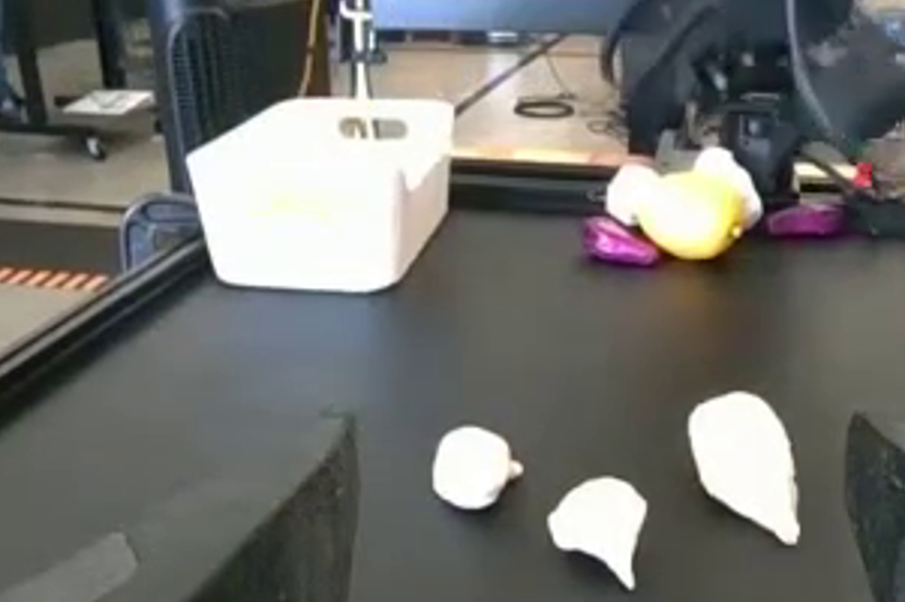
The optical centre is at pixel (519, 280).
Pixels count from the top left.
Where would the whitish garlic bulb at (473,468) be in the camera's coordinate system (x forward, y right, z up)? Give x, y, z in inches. [15.9, -0.8, -3.1]
